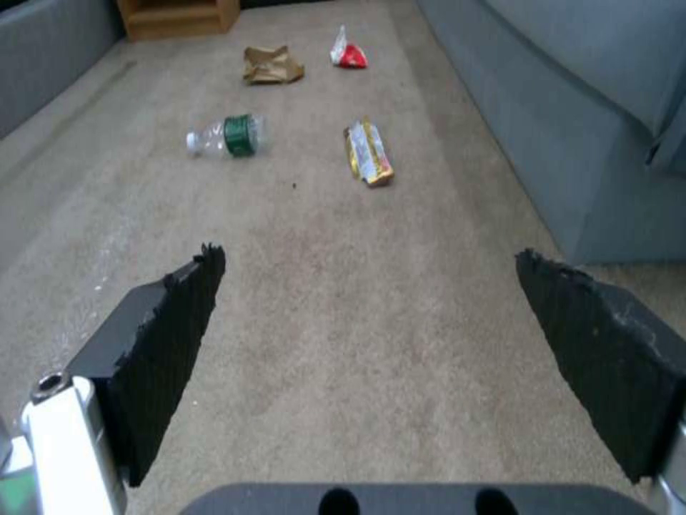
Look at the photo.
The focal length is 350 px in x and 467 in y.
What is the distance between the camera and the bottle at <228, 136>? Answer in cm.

74.0 cm

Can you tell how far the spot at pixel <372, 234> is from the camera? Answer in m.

0.584 m

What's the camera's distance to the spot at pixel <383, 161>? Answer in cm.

67.9 cm

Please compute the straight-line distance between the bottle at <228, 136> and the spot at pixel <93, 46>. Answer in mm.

929 mm

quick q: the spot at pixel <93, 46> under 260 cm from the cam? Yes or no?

yes

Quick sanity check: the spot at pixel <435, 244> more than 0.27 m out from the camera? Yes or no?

yes

